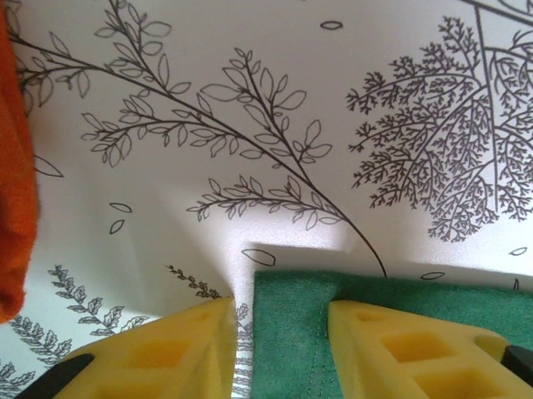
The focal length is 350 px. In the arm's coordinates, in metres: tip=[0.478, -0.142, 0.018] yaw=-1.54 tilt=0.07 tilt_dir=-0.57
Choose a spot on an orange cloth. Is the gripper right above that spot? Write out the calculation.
Orange cloth: at (19, 198)
Going straight down, the gripper lands at: (298, 311)
Error right in the image ≈ -0.057 m
Error up in the image ≈ 0.039 m
Image right, in the arm's axes = (cos(yaw), sin(yaw)) = (cos(-1.54), sin(-1.54)) = (0.031, -1.000)
Image up, in the arm's axes = (-sin(yaw), cos(yaw)) = (1.000, 0.031)
Move = error right × image right + error up × image up = -0.057 × (0.031, -1.000) + 0.039 × (1.000, 0.031) = (0.037, 0.058) m
Goal = tip + move = (0.478, -0.142) + (0.037, 0.058) = (0.515, -0.084) m
Distance to move = √(0.037² + 0.058²) = 0.069 m
Lined up (within 0.02 m)? 0.069 ≥ 0.02, so no
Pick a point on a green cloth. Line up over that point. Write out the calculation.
Green cloth: at (293, 358)
Going straight down, the gripper lands at: (298, 311)
Error right in the image ≈ -0.001 m
Error up in the image ≈ -0.016 m
Image right, in the arm's axes = (cos(yaw), sin(yaw)) = (cos(-1.54), sin(-1.54)) = (0.031, -1.000)
Image up, in the arm's axes = (-sin(yaw), cos(yaw)) = (1.000, 0.031)
Move = error right × image right + error up × image up = -0.001 × (0.031, -1.000) + (-0.016) × (1.000, 0.031) = (-0.016, 0.001) m
Goal = tip + move = (0.478, -0.142) + (-0.016, 0.001) = (0.462, -0.141) m
Distance to move = √((-0.016)² + 0.001²) = 0.016 m
Lined up to begin with (within 0.02 m)? 0.016 < 0.02, so yes
